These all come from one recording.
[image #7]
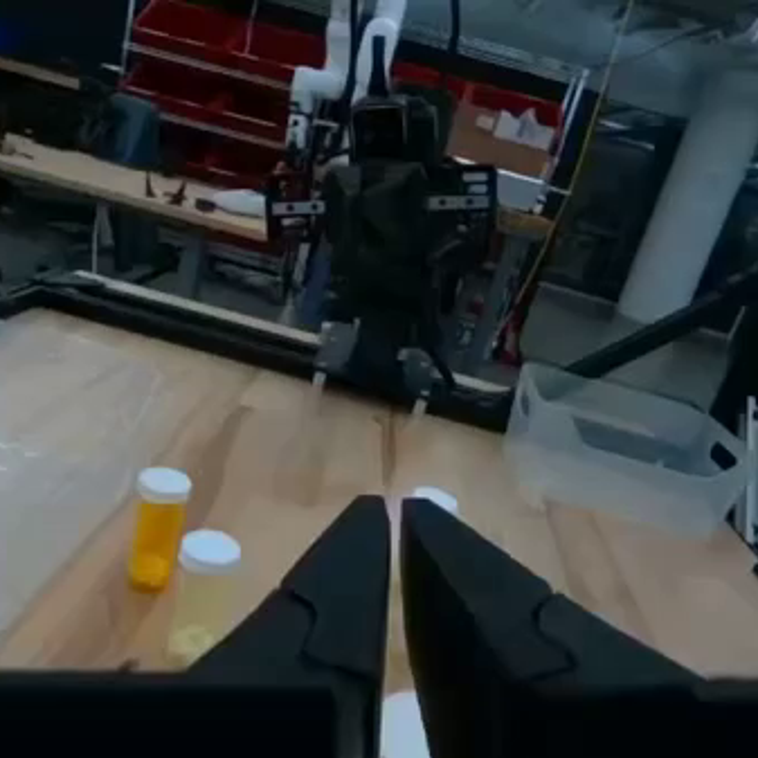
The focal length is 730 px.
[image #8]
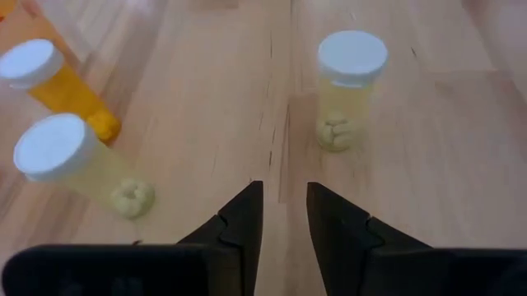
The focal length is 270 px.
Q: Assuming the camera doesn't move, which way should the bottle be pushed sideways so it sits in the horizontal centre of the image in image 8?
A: Left
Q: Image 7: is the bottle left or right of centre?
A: Left
